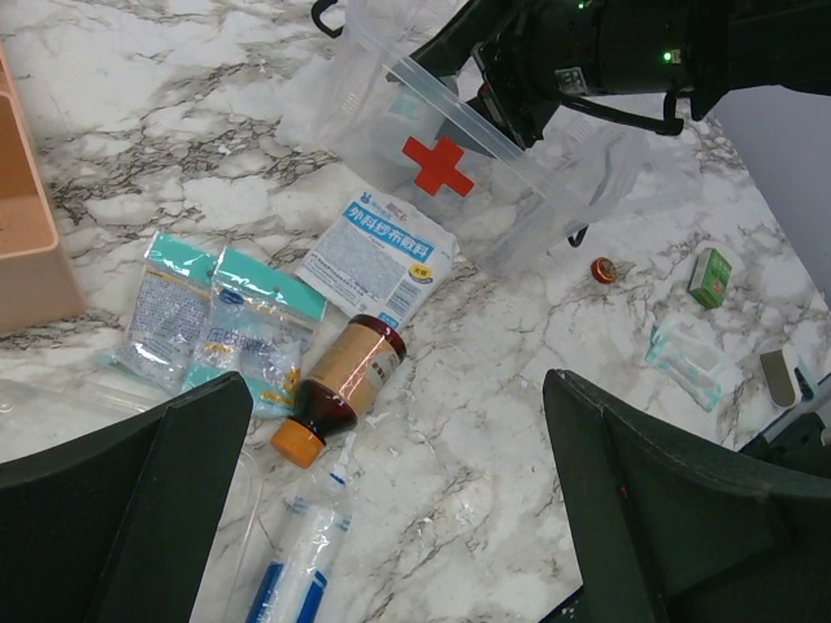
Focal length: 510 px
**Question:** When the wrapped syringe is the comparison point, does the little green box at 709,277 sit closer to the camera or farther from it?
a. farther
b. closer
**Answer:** a.

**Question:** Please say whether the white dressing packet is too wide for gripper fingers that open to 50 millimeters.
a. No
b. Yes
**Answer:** b.

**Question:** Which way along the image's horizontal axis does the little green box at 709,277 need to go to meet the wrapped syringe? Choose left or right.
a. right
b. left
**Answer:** b.

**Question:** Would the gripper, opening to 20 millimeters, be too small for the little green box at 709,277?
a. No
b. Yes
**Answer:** b.

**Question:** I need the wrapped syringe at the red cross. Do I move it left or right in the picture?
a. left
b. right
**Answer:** b.

